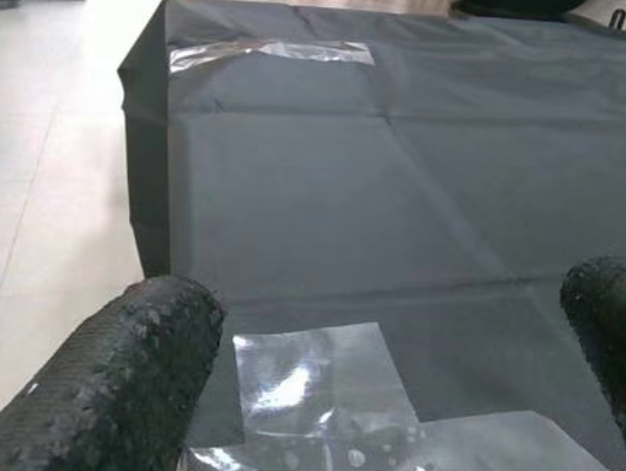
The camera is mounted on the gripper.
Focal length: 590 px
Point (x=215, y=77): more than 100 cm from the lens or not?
No.
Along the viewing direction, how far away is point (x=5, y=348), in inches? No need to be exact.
Approx. 45 in.
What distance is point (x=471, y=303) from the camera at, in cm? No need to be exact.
Approx. 25 cm.
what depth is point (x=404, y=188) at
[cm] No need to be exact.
Approx. 33 cm.
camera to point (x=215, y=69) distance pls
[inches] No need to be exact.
Approx. 19 in.
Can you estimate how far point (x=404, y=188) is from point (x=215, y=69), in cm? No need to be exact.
Approx. 22 cm.
